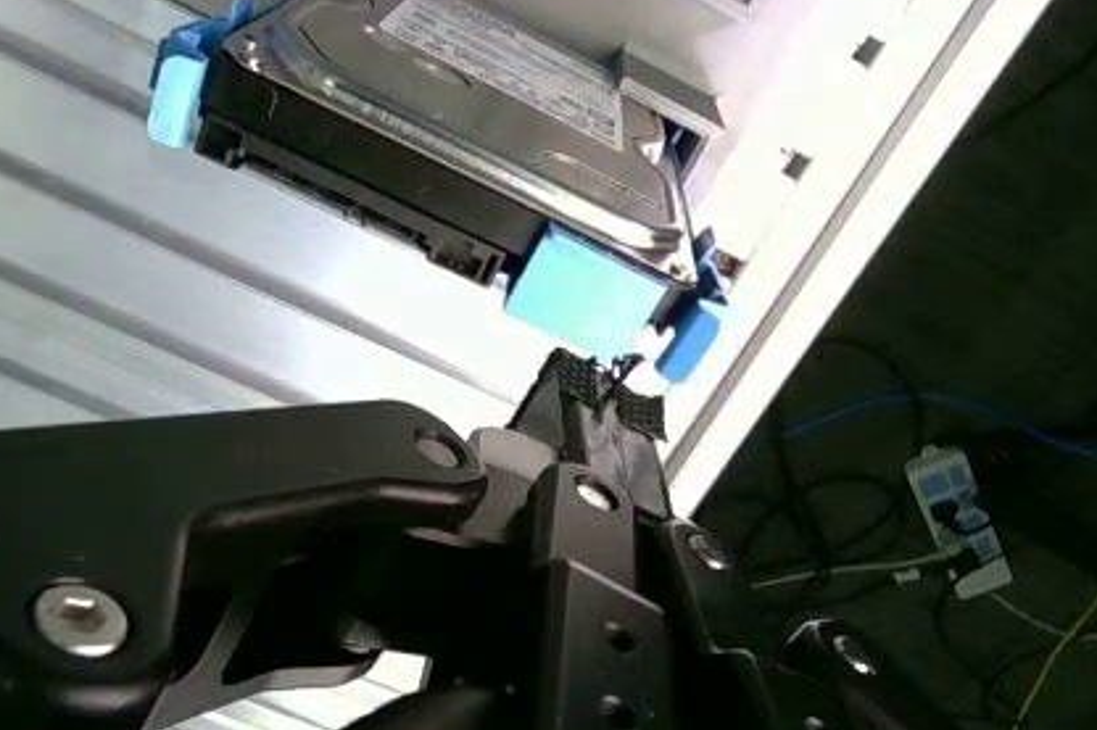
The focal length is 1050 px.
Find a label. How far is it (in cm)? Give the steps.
Position in the image: (483, 46)
Edges: (401, 6), (620, 115)
Size in the image = sqrt((620 - 401)^2 + (115 - 6)^2) = 245 px
Real size ≈ 6.0 cm
Distance from the camera = focal length * real size / size in the image = 1050 * 6.0 / 245 = 25.7 cm
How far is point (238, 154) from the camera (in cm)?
19.6
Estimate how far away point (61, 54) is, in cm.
33.6
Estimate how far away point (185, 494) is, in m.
0.088
